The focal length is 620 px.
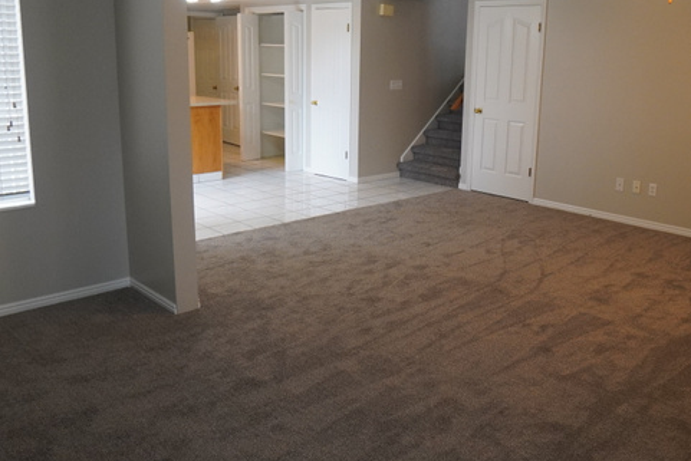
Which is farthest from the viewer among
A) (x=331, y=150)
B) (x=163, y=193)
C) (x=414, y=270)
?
(x=331, y=150)

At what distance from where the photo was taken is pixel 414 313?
3.88m

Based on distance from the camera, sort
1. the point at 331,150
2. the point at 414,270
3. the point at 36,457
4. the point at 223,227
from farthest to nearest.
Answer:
the point at 331,150
the point at 223,227
the point at 414,270
the point at 36,457

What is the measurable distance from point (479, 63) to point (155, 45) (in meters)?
4.35

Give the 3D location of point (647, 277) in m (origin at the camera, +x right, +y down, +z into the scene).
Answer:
(2.26, 0.34, 4.49)

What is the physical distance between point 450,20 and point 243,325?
6100 millimetres

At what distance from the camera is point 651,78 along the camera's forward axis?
551 cm

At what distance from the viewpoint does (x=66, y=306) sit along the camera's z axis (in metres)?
4.08

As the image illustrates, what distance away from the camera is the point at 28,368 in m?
3.31

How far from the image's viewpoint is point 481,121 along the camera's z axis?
7.04m

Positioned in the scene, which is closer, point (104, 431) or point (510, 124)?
point (104, 431)

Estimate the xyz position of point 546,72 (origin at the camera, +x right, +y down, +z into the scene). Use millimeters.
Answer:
(2144, -1686, 6293)

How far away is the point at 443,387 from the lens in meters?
3.06

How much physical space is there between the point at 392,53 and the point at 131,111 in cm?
454

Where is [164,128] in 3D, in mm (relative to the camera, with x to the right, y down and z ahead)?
(-1032, -605, 3634)

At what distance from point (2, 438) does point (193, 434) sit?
0.77 m

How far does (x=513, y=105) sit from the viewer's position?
668 centimetres

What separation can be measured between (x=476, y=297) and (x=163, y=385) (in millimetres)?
2035

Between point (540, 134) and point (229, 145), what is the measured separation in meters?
5.82

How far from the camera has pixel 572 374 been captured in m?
3.16

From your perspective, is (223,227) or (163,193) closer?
(163,193)

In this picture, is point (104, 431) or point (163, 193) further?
point (163, 193)

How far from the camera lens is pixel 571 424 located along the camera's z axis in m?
2.75
